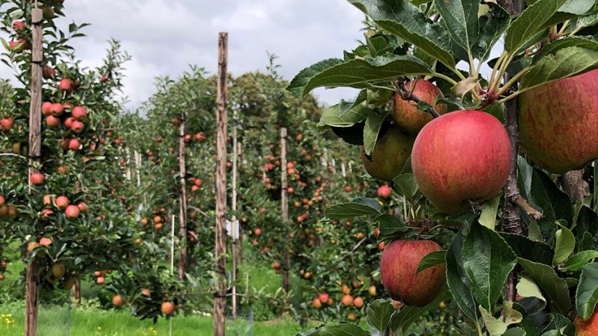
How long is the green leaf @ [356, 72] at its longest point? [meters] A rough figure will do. Approximately 0.10 metres
